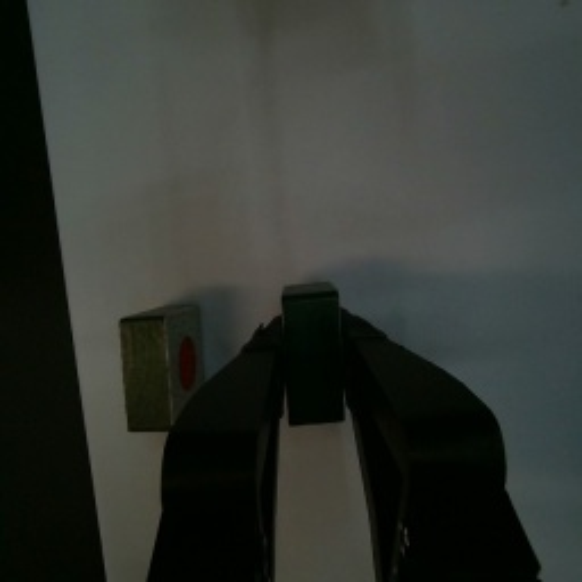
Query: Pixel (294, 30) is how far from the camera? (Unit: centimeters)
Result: about 17.7 centimeters
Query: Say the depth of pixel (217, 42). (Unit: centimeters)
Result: about 18.2 centimeters
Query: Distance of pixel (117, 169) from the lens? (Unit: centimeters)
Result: about 19.3 centimeters
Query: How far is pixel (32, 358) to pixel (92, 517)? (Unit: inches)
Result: about 3.1 inches
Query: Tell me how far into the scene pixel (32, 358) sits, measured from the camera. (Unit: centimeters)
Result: about 19.1 centimeters
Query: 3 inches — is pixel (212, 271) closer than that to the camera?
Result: no
